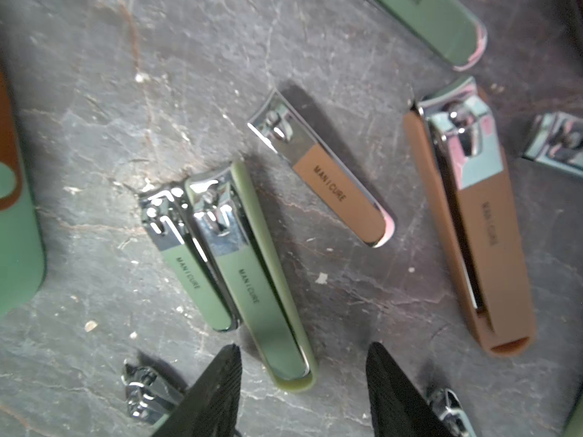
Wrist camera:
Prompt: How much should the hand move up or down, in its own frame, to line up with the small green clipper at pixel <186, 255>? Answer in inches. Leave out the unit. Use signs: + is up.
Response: 1.4

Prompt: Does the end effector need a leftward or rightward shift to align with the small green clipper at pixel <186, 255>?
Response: left

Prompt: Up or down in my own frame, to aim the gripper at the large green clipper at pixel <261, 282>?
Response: up

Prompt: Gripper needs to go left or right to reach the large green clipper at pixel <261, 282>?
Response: left

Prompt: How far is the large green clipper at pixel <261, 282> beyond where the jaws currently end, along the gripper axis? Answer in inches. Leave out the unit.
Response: 0.4

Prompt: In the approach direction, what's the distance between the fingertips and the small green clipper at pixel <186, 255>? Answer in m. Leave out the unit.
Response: 0.013

